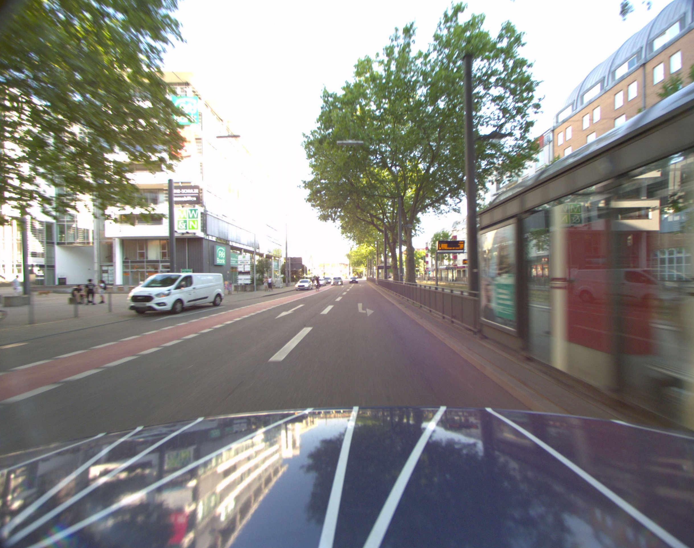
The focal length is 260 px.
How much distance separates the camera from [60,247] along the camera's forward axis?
39.0m

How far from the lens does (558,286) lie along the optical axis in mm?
3112

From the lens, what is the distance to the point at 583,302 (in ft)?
10.0

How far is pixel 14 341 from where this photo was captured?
315 inches

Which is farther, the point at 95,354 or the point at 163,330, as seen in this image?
the point at 163,330

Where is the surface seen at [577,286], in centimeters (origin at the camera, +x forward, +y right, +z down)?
(316, 291, 16)

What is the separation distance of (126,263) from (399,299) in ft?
118

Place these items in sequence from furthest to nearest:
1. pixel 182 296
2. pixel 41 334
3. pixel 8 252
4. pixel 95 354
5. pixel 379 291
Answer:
pixel 8 252 → pixel 379 291 → pixel 182 296 → pixel 41 334 → pixel 95 354

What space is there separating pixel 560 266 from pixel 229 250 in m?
41.9

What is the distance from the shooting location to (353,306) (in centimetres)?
1411

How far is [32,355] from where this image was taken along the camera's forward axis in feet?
21.7

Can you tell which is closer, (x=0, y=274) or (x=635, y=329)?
(x=635, y=329)

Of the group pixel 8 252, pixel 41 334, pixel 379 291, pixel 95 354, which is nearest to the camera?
pixel 95 354

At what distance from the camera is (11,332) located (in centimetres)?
918

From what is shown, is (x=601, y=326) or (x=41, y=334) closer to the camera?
(x=601, y=326)

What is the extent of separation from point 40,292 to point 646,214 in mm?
33893

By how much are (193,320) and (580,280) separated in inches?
491

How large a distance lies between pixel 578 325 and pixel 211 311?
1500 centimetres

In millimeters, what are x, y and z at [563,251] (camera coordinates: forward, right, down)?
(3065, 2640, -269)

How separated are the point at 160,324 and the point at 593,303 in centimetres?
1284

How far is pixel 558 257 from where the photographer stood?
3.13 m

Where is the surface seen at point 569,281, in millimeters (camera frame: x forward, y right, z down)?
(3229, 2868, 97)

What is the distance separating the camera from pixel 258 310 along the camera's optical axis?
1384 centimetres
